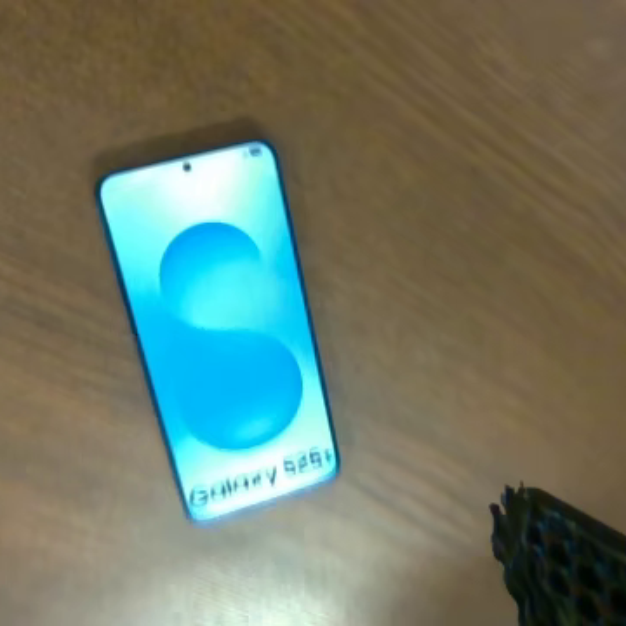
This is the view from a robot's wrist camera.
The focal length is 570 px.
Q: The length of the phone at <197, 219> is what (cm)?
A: 15.8 centimetres
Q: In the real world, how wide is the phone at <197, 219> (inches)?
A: 2.9 inches
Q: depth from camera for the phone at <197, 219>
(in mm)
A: 234 millimetres
